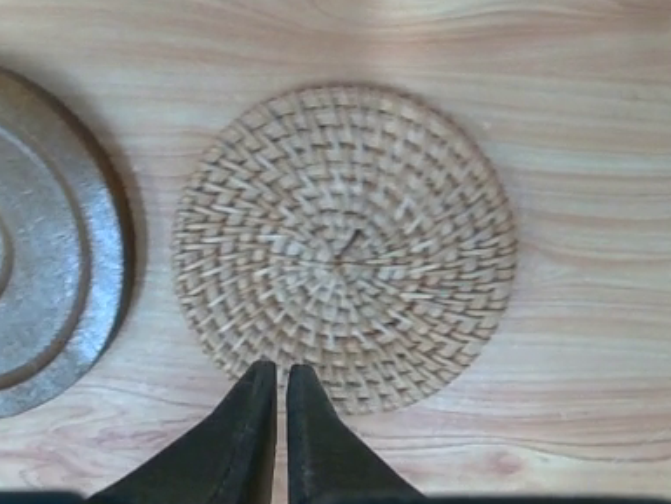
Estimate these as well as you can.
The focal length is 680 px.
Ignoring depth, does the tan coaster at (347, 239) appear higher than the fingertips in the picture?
Yes

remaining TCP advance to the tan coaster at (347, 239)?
5.9 cm

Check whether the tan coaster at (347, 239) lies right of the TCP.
Yes

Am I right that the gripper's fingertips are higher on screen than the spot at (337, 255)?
No

